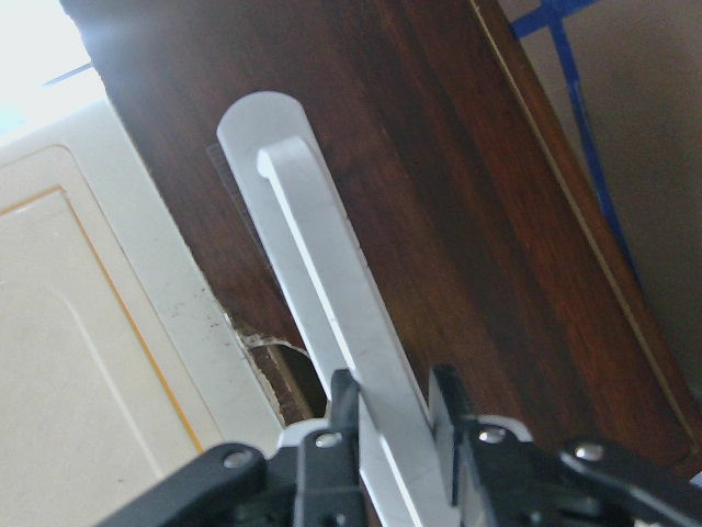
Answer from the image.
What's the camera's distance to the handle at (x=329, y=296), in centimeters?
Roughly 14.0 centimeters from the viewpoint.

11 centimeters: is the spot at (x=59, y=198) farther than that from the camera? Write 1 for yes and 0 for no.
1

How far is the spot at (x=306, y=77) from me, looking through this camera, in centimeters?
It's 26.2 centimeters away.

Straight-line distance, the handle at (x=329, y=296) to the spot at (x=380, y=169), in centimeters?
Approximately 14.0 centimeters.

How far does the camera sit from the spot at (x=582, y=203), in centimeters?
Looks like 28.3 centimeters.

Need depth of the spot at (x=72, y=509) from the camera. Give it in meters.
The camera is 0.241 meters from the spot at (x=72, y=509).

